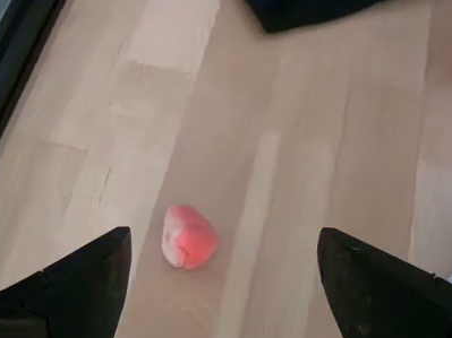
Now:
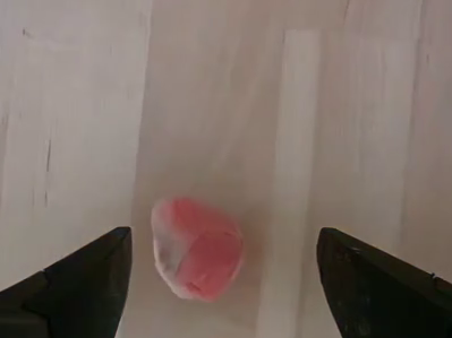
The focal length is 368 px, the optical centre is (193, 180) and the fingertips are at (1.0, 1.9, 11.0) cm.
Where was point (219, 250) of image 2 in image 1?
[204, 235]
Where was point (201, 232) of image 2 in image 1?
[195, 223]
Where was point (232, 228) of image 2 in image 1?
[214, 229]
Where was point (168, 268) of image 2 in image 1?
[169, 244]
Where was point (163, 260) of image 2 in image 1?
[167, 239]
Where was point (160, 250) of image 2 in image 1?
[167, 233]
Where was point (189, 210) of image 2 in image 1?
[189, 211]
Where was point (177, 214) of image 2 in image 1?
[181, 212]
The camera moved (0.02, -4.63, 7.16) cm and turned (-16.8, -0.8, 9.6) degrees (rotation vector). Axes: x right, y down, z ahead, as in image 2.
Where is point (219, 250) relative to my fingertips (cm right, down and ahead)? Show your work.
Same point in image 1: (204, 235)
Lens distortion: small
Corrected for the turn = (204, 235) rotated by (16.8, 0.8, -9.6) degrees = (209, 124)
Shift in y = 124 - 250 = -126 px
Pixels from centre = 124 - 180 = -56 px
Depth = (focal length × move down - pixels from centre × move ahead) / shift = (368 × (-4.63) - (-56) × 7.16) / (-126) = (-1703.84 - (-400.96)) / (-126) = -1302.88 / (-126) = 10.3 cm
Right of the camera = (x - centre x) × depth / focal length = (219 - 193) × 10.3 / 368 = 0.7 cm
Down from the camera = (y - centre y) × depth / focal length = (250 - 180) × 10.3 / 368 = 2.0 cm
From the fingertips = (right, down, depth) - fingertips = (0.7, 2.0, 10.3) - (1.0, 1.9, 11.0) = (-0.3, 0.1, -0.7) cm
Would closing now pinch that exact spot? yes
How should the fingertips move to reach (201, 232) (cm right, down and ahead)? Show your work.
Same point in image 1: (195, 223)
Lens distortion: small
Corrected for the turn = (195, 223) rotated by (16.8, 0.8, -9.6) degrees = (198, 113)
Shift in y = 113 - 232 = -119 px
Pixels from centre = 113 - 180 = -67 px
Depth = (focal length × move down - pixels from centre × move ahead) / shift = (368 × (-4.63) - (-67) × 7.16) / (-119) = (-1703.84 - (-479.72)) / (-119) = -1224.12 / (-119) = 10.3 cm
Right of the camera = (x - centre x) × depth / focal length = (201 - 193) × 10.3 / 368 = 0.2 cm
Down from the camera = (y - centre y) × depth / focal length = (232 - 180) × 10.3 / 368 = 1.5 cm
From the fingertips = (right, down, depth) - fingertips = (0.2, 1.5, 10.3) - (1.0, 1.9, 11.0) = (-0.8, -0.4, -0.7) cm
Would closing now pinch that exact spot? yes
